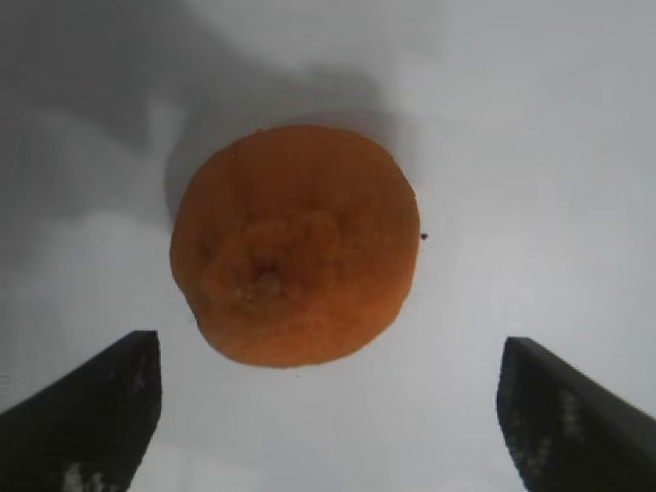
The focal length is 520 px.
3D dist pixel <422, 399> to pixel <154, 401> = 9.9 cm
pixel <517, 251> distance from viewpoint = 17.2 cm
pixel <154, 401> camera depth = 11.6 cm
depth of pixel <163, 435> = 19.4 cm
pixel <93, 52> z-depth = 17.4 cm
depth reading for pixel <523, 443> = 11.0 cm
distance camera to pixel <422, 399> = 18.2 cm
